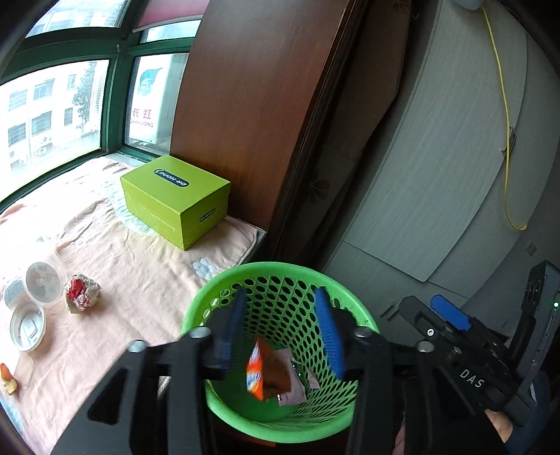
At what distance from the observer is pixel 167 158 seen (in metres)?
0.434

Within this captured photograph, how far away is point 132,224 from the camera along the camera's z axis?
14.86 inches

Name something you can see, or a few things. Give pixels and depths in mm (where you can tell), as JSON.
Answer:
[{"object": "crumpled red-and-silver wrapper", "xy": [81, 292]}, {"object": "grey wardrobe", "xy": [437, 157], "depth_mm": 457}, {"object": "clear cup", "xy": [43, 281]}, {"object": "peach bedcover", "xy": [139, 259], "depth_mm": 322}, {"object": "green perforated basket", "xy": [280, 273], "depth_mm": 353}, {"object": "wooden panel", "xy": [252, 104], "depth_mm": 349}]

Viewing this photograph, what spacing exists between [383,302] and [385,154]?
1.891ft

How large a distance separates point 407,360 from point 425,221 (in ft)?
2.125

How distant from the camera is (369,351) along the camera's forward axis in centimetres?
6.8

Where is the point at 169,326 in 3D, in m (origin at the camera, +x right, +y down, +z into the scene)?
(-0.152, 0.122, 0.252)

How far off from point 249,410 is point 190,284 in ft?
0.923

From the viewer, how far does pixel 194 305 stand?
249 mm

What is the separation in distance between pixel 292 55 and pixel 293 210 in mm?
566

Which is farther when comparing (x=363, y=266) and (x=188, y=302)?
(x=363, y=266)

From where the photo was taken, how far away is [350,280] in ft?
2.528

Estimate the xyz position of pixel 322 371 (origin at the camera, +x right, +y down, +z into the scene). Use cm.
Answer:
(8.3, 25.8, 35.4)

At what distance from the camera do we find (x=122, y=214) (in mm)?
392

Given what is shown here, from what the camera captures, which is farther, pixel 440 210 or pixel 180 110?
pixel 440 210

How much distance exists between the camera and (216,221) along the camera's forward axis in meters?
0.437

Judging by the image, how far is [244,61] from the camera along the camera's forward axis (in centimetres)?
30.3

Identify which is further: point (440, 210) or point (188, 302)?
point (440, 210)
